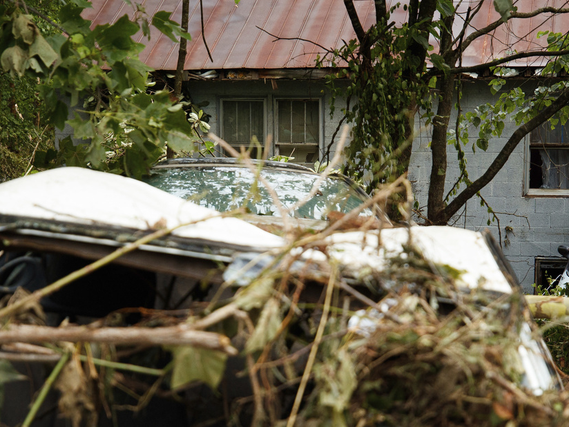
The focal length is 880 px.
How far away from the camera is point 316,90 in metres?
12.5

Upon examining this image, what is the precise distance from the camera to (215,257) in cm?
208

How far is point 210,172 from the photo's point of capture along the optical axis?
4517 millimetres

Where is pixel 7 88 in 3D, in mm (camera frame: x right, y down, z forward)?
(-5564, -2491, 17838)

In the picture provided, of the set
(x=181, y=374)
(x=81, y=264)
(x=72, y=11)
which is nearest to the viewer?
(x=181, y=374)

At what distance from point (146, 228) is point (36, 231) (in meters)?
0.27

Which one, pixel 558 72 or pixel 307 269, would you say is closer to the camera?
pixel 307 269

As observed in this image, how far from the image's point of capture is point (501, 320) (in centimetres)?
190

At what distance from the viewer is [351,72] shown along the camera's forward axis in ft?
23.4

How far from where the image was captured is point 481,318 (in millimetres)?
1893

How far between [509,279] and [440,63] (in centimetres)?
433

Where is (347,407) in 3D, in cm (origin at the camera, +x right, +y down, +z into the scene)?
(14, 42, 186)

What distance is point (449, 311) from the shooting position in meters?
2.07

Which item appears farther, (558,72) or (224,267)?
(558,72)

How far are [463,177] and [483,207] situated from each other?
18.2 feet

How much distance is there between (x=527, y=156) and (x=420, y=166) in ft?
5.20

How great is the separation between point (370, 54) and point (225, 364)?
5.04 meters

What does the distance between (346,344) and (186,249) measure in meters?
0.49

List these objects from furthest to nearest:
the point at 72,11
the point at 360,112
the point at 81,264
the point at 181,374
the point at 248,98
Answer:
1. the point at 248,98
2. the point at 360,112
3. the point at 72,11
4. the point at 81,264
5. the point at 181,374

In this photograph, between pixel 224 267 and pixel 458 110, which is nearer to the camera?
pixel 224 267

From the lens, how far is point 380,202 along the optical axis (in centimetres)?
212

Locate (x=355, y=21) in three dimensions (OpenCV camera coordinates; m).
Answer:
(0.54, -1.46, 6.85)

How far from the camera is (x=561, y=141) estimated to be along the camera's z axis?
40.3 ft
